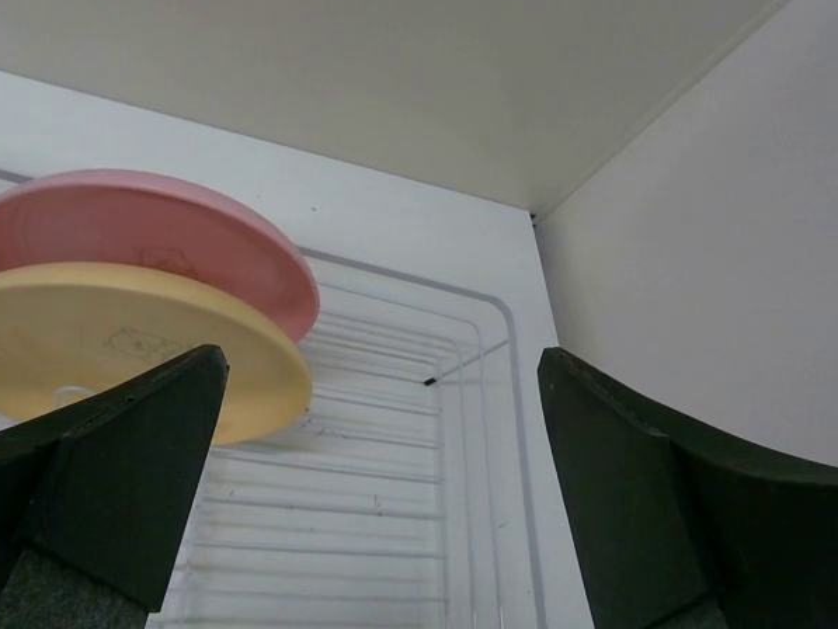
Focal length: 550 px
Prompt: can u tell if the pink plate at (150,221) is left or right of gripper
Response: left

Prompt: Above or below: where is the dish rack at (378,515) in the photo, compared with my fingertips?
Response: Below.

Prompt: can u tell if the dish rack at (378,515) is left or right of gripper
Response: left

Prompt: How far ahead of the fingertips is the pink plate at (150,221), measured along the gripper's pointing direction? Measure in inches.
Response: 5.2

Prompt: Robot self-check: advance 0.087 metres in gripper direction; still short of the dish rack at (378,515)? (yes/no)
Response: No.

